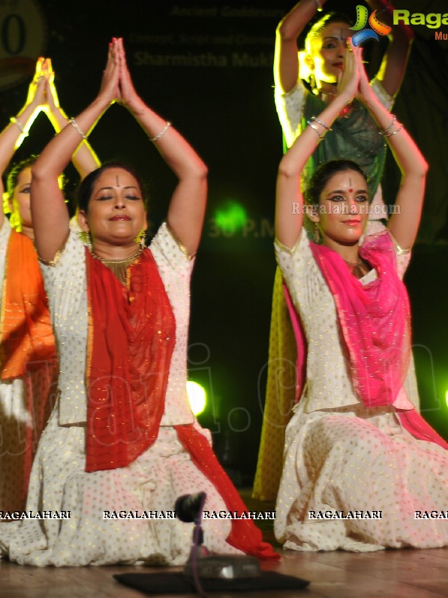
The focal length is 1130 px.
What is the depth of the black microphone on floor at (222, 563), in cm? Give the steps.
Opposite edges: (200, 492), (226, 580)
Real size ≈ 26.4 cm
Size in pixels = √((226 - 200)² + (580 - 492)²) = 92 px
Depth = focal length × real size / size in pixels = 1130 × 26.4 / 92 = 324.3 cm
